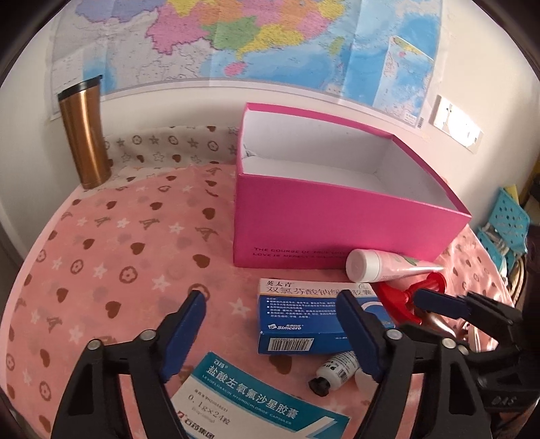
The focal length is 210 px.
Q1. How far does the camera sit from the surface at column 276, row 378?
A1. 13.6 cm.

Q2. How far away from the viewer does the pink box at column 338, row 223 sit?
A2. 16.7 cm.

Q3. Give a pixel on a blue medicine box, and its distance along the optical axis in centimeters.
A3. column 314, row 317, 14.0 cm

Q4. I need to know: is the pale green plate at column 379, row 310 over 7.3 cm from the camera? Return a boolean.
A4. This photo doesn't show any pale green plate.

